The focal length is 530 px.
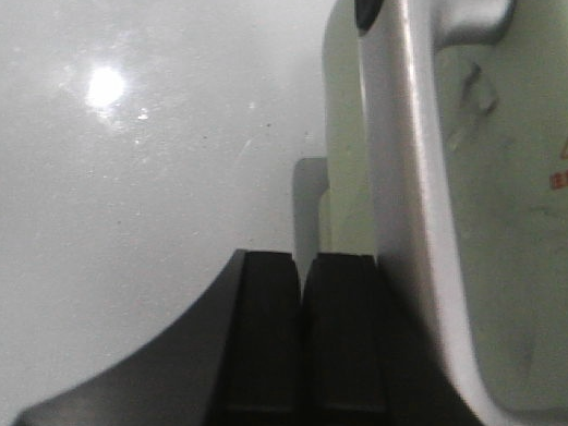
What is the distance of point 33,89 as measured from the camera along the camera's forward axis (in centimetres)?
32.7

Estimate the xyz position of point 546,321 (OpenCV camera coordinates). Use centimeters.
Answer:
(6.3, 2.6, 12.8)

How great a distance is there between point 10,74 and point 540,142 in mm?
308

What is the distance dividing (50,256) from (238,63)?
0.564 feet

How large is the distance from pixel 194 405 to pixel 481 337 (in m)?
0.099

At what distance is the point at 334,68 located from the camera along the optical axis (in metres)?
0.188

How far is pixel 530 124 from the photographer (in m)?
0.132

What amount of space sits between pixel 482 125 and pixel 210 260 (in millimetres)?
217

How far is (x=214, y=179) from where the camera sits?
34.4cm

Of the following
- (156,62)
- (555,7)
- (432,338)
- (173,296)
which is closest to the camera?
(432,338)

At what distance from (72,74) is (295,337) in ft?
0.986

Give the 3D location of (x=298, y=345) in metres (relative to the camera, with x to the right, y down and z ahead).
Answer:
(0.002, 0.021, 0.088)

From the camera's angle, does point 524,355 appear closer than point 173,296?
Yes

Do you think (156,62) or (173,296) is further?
(156,62)

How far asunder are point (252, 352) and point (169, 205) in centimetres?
25.8

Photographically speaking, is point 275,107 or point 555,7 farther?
point 275,107

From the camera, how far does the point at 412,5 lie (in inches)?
4.60

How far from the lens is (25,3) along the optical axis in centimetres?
33.8

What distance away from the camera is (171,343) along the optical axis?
0.268ft

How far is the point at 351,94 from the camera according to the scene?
177 millimetres

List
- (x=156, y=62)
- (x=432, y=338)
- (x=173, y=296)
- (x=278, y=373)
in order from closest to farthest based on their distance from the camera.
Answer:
(x=278, y=373), (x=432, y=338), (x=173, y=296), (x=156, y=62)

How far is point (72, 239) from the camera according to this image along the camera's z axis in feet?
1.029

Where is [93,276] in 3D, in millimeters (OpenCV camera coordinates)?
(-107, 35, 312)
